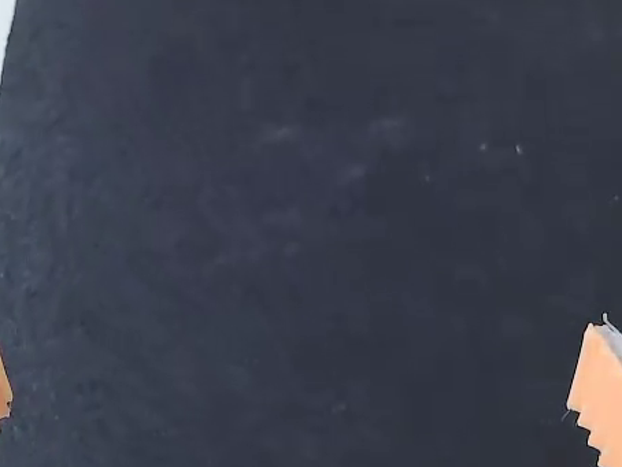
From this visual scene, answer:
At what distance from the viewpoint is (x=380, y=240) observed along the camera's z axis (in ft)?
1.257

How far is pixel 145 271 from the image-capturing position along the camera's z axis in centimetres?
38.7

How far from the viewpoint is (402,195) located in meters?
0.392

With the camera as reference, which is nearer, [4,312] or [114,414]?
[114,414]

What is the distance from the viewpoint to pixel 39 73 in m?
0.446

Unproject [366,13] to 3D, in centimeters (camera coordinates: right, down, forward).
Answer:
(3.4, -13.3, 44.0)

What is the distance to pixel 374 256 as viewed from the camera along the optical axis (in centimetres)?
38.0

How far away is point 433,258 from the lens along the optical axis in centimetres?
37.8

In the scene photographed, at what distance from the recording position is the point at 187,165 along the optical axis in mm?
409

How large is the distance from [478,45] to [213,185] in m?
0.175

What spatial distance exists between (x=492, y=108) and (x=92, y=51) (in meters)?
0.246

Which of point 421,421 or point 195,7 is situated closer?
point 421,421

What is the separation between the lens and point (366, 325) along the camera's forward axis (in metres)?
0.367

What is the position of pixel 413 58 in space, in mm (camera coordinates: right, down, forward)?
(59, -101, 424)

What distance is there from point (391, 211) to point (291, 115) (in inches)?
3.14

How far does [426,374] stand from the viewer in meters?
0.355

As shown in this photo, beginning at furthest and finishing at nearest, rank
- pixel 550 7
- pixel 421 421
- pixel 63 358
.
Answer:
1. pixel 550 7
2. pixel 63 358
3. pixel 421 421

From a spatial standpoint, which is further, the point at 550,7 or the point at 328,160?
the point at 550,7

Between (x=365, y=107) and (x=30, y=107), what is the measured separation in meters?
0.204

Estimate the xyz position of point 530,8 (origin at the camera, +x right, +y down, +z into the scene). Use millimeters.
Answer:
(137, -138, 433)

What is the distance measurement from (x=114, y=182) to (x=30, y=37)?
137mm

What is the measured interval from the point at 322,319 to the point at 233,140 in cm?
11.4

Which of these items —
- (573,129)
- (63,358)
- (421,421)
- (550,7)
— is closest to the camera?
(421,421)
